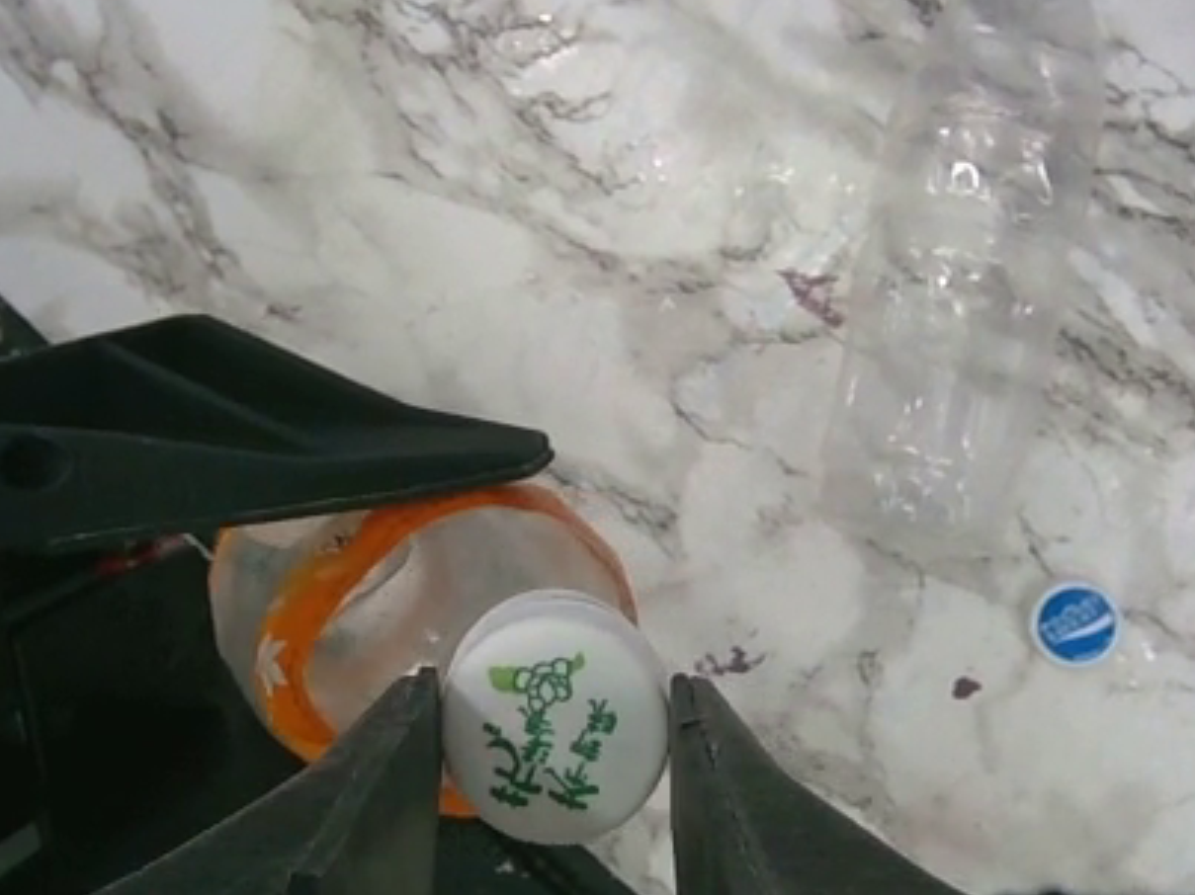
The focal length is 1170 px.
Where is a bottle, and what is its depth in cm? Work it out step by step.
Position in the image: (959, 285)
Edge pixels: (878, 188), (1075, 234)
Size in the image = √((1075 − 878)² + (234 − 188)²) = 202 px
Actual size ≈ 6.7 cm
Distance from the camera = focal length × actual size / size in the image = 1170 × 6.7 / 202 = 38.8 cm
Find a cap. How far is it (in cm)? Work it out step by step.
Position in the image: (555, 721)
Edge pixels: (555, 591), (555, 843)
Size in the image = 843 − 591 = 252 px
Actual size ≈ 3.1 cm
Distance from the camera = focal length × actual size / size in the image = 1170 × 3.1 / 252 = 14.4 cm
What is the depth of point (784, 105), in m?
0.41
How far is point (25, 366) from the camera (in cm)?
18.8
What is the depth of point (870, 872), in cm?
8.3
